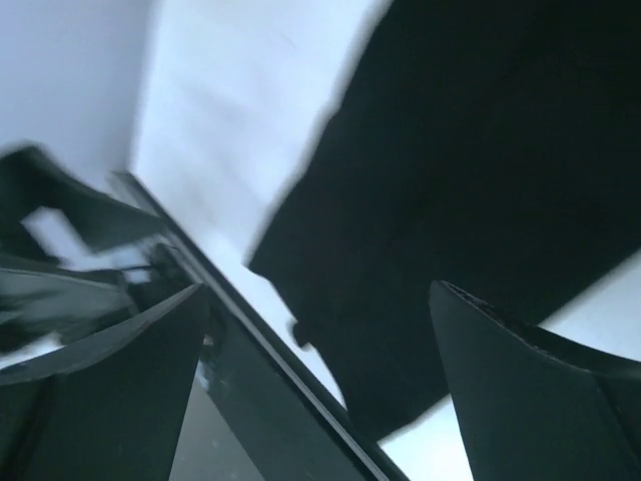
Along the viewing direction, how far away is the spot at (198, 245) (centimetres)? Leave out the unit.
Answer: 51.7
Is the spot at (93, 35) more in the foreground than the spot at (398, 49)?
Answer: No.
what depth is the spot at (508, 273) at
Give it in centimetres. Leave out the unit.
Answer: 25.2
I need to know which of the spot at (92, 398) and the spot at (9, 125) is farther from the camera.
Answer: spot at (9, 125)
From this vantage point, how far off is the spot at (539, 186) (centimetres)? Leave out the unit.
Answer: 23.3
